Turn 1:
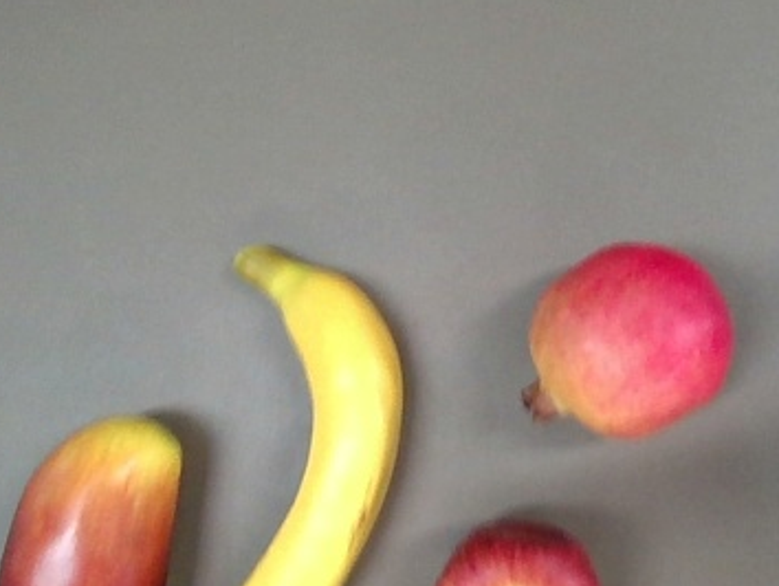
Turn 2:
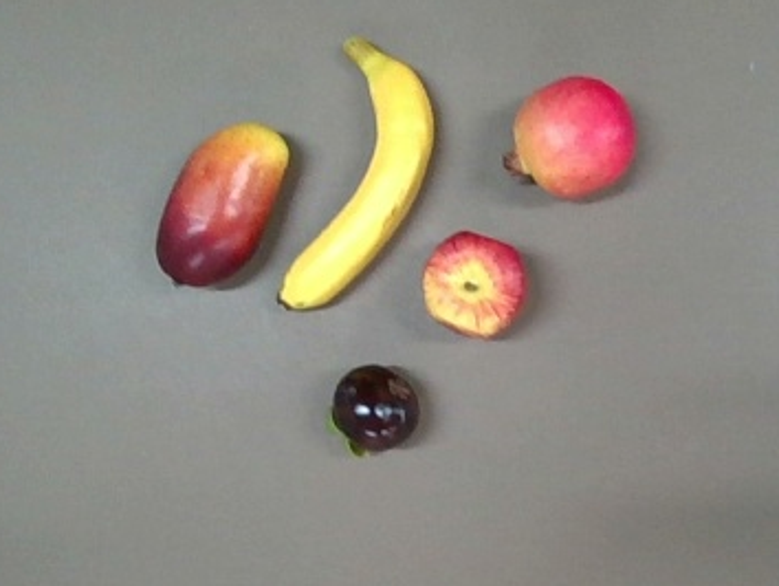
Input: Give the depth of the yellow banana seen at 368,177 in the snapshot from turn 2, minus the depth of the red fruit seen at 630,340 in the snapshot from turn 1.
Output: 270 mm
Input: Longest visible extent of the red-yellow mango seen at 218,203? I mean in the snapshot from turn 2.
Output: About 117 mm
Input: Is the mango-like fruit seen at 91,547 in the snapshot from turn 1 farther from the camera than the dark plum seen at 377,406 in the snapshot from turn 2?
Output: No
